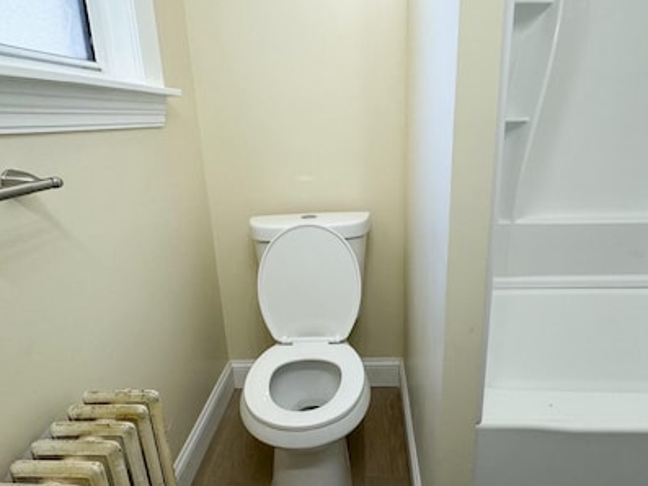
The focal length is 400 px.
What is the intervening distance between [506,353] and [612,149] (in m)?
0.84

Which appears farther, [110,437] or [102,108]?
[102,108]

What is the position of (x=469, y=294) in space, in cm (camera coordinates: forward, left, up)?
(78, -30, -10)

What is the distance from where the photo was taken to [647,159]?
1.35m

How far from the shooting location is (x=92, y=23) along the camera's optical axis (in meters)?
1.08

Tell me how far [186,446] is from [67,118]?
107cm

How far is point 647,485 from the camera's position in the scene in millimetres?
856

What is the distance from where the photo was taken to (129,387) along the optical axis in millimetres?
1058

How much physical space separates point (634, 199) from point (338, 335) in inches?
47.4

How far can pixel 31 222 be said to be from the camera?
0.76m

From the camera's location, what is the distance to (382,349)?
1756 mm

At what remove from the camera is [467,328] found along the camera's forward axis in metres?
0.81

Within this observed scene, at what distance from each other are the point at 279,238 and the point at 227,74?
630 mm

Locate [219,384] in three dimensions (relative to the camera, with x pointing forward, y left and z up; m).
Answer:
(1.68, 0.42, -0.57)

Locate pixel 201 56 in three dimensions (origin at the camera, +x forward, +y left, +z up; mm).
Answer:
(1432, 430, 671)

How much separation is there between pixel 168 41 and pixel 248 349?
1243mm

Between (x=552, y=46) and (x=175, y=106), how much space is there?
1283 millimetres

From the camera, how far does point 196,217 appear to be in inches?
58.3

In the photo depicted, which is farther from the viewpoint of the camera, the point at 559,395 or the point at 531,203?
the point at 531,203

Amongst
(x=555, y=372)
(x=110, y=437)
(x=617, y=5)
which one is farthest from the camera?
(x=555, y=372)

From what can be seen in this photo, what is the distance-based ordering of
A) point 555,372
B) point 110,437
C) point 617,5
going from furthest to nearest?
point 555,372, point 617,5, point 110,437

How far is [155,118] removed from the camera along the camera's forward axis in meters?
1.18
